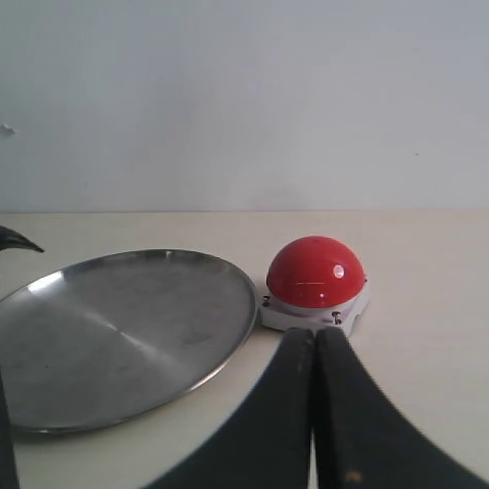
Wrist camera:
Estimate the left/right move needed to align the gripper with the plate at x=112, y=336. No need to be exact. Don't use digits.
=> left: eighteen centimetres
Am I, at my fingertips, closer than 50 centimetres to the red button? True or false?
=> true
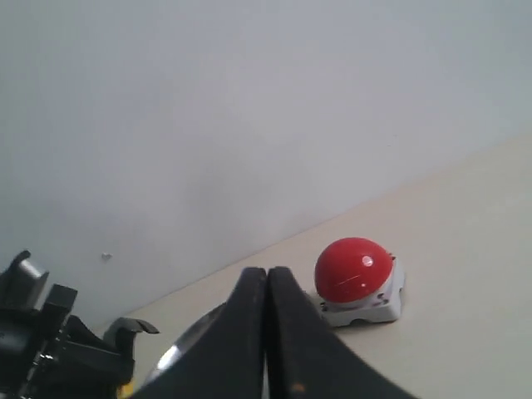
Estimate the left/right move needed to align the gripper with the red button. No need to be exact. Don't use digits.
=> right: ten centimetres
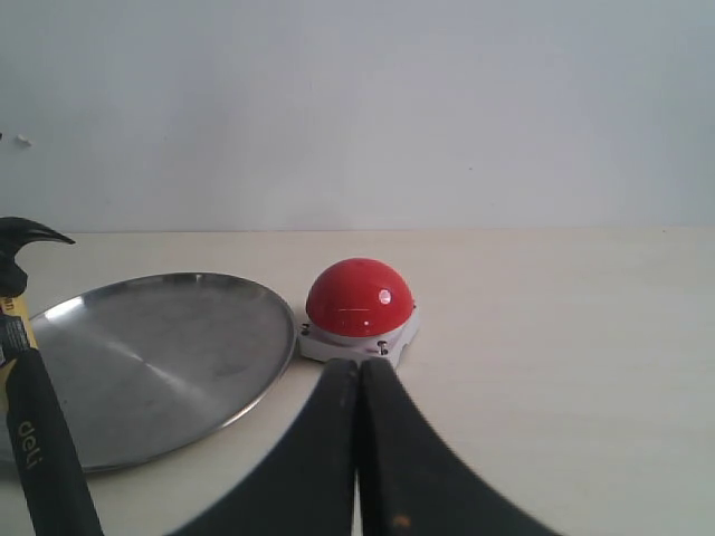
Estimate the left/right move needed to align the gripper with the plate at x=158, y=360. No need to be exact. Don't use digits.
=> left: seventeen centimetres
